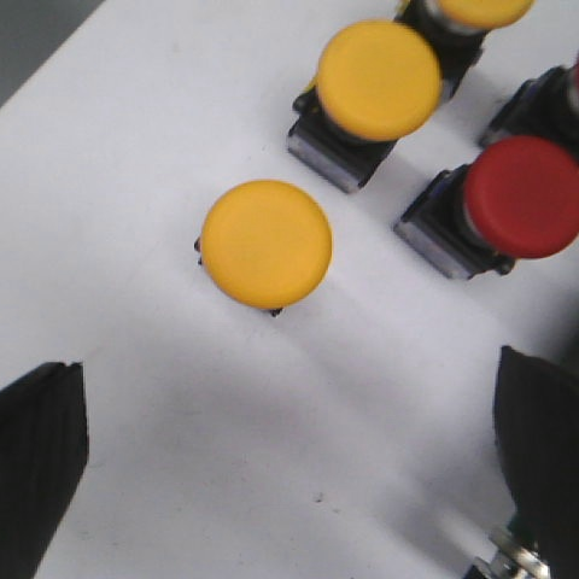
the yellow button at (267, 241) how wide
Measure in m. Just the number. 0.04
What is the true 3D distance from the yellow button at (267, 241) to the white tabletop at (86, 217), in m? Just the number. 0.10
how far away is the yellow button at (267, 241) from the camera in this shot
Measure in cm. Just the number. 17
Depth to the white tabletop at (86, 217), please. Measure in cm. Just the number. 24
